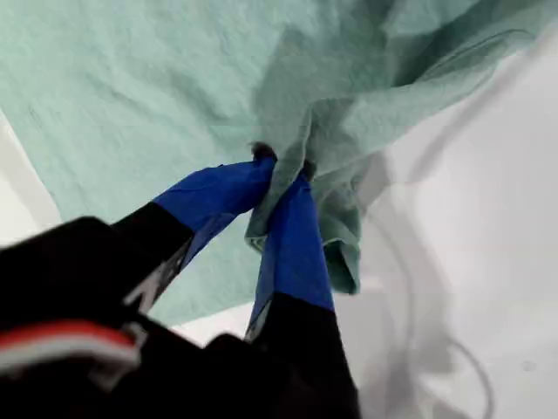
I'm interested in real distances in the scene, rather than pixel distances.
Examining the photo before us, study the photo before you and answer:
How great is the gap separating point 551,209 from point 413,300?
9.3cm

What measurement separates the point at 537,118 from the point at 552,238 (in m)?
0.064

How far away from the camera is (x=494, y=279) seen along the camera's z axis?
0.244m

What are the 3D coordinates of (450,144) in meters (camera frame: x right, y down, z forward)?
(0.092, -0.034, 0.227)

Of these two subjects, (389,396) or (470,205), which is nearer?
(470,205)

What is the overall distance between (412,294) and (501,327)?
0.052 meters

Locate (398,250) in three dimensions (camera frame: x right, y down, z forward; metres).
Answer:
(0.074, 0.025, 0.261)

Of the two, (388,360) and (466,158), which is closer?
(466,158)

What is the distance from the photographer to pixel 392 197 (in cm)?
25.0

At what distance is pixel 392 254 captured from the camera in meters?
0.264

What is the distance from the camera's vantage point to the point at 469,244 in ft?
0.796

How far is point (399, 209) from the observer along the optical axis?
9.90 inches

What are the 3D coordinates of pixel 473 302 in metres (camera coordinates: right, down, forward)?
(0.116, 0.055, 0.254)

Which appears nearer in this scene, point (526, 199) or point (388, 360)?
point (526, 199)

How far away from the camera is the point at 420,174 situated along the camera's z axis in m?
0.239

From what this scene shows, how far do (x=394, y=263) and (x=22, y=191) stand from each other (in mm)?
313

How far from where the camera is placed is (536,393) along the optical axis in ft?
0.851

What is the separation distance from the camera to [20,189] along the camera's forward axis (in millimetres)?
369

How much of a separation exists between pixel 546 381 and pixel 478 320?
5.3 cm

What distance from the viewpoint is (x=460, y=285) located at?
0.832 ft

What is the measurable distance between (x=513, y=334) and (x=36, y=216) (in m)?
0.375
